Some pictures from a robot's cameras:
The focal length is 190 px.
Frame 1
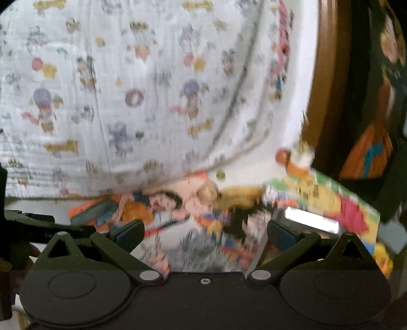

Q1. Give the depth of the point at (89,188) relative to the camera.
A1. 0.360 meters.

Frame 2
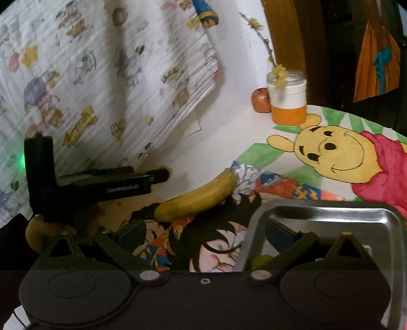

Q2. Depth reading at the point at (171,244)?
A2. 0.240 meters.

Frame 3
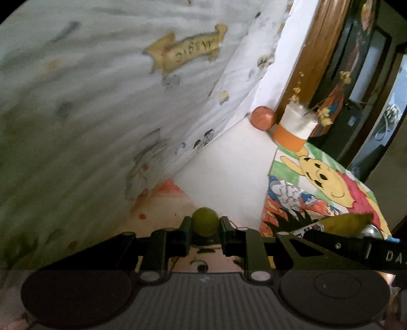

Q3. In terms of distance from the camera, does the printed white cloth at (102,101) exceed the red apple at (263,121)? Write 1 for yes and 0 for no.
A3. 0

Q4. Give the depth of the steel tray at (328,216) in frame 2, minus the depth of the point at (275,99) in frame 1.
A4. -0.394 meters.

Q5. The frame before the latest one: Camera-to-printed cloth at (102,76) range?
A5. 0.216 meters.

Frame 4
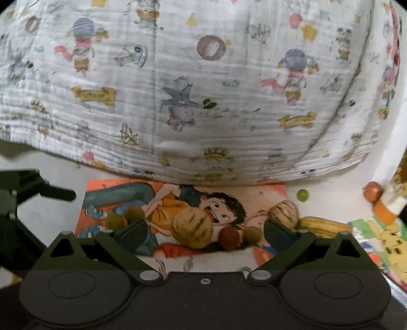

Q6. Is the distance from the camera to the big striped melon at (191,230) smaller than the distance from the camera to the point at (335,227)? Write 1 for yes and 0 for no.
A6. 1

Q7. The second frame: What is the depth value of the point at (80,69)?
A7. 0.189 meters.

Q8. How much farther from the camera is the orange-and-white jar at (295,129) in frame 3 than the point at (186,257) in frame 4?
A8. 0.154 meters.

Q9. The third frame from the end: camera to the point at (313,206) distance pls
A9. 0.202 meters.

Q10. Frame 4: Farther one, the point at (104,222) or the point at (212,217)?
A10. The point at (212,217).

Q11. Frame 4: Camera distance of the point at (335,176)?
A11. 0.402 meters.

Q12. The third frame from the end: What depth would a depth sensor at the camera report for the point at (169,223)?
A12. 0.270 meters.

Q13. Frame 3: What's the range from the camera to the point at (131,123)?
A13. 0.084 meters.

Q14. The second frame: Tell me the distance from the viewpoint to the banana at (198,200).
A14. 0.250 meters.

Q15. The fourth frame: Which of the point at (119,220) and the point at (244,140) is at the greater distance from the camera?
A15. The point at (244,140).

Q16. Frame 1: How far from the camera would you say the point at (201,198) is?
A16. 0.438 meters.

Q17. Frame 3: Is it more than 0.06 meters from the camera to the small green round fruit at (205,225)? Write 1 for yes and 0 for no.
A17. 1

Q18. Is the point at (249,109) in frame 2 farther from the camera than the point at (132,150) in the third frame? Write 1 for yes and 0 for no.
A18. 1

